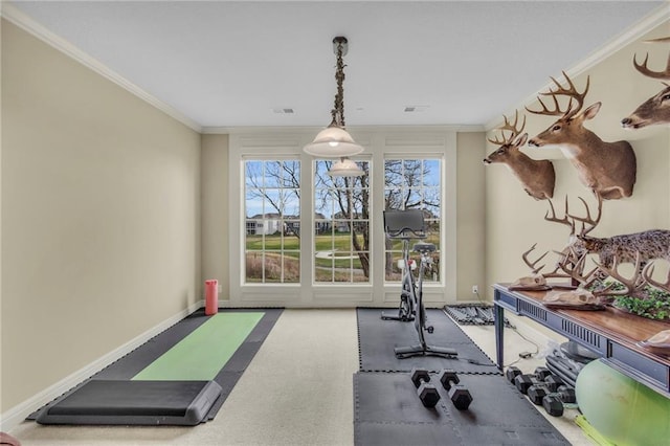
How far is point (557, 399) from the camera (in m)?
2.478
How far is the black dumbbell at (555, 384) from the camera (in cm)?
269.5
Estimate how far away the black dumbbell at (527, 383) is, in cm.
272.1
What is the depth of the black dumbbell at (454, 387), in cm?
244.9
